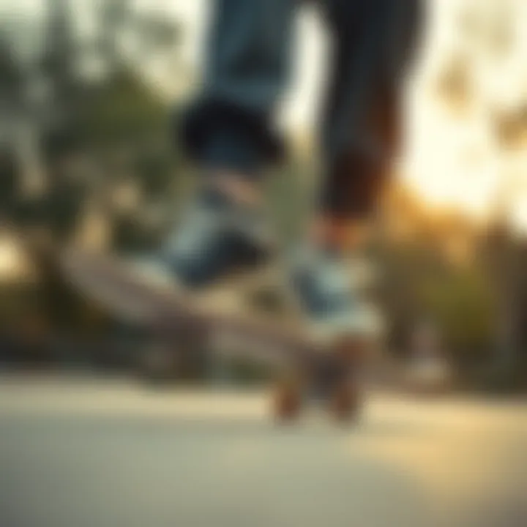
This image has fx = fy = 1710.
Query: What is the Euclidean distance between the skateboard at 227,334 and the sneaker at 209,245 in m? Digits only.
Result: 0.18
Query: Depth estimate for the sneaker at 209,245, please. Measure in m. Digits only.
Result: 3.44
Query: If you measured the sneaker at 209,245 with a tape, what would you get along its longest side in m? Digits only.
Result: 0.27
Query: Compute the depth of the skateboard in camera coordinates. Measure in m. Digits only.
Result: 3.42
